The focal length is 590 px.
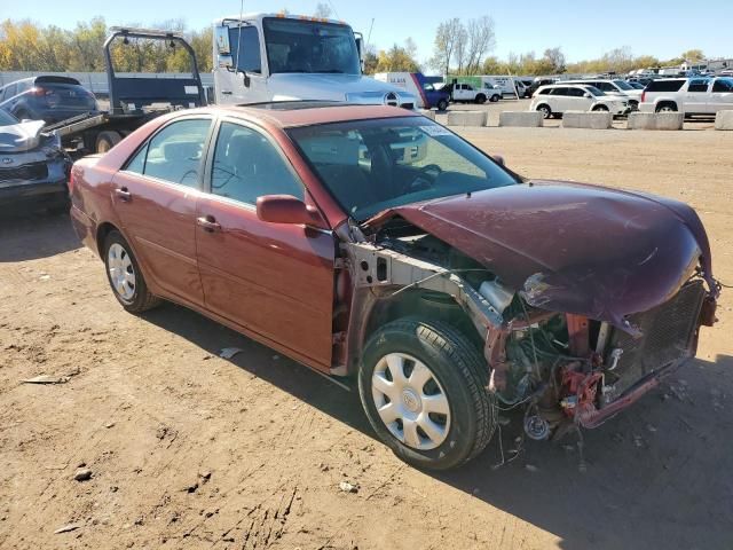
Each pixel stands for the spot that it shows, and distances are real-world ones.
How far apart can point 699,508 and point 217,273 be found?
297 cm

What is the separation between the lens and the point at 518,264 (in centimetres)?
259

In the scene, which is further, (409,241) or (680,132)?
(680,132)

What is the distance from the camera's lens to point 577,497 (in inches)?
110

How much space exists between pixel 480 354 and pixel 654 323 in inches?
37.8

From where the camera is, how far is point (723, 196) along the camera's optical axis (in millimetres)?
8648

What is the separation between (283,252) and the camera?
3316 mm

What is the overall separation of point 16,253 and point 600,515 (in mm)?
6959

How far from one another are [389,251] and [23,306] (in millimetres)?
4084

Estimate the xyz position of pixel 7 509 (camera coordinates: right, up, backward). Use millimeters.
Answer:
(-1741, -1136, -2846)

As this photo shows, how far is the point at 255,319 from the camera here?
3.69 metres

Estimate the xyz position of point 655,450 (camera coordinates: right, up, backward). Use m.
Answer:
(1.53, -0.93, -3.10)

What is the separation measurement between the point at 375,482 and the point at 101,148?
1022 cm

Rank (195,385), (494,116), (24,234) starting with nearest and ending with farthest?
(195,385) → (24,234) → (494,116)

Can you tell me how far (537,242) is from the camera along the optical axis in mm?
2701

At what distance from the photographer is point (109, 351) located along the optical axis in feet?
14.6

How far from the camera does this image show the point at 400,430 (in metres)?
3.05

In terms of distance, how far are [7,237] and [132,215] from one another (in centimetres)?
442

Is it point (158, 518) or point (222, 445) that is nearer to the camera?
point (158, 518)

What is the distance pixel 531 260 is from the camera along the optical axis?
2598mm

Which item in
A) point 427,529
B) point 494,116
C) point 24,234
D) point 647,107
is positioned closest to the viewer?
point 427,529

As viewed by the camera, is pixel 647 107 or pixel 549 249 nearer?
pixel 549 249

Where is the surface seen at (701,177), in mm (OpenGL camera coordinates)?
(5882, 1719, -10305)
